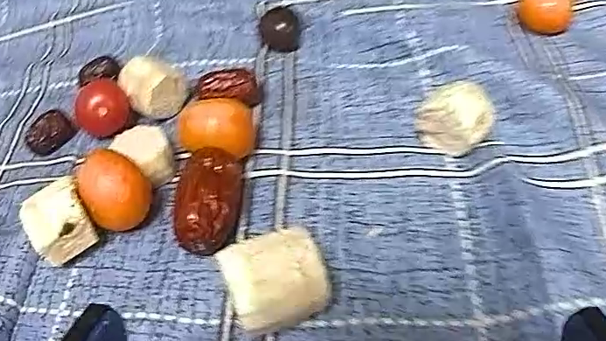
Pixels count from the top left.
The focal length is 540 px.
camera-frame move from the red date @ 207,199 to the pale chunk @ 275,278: 3 centimetres right, 2 centimetres down and 4 centimetres back
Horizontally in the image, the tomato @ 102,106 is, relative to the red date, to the left.
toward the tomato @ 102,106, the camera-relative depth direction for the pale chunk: farther
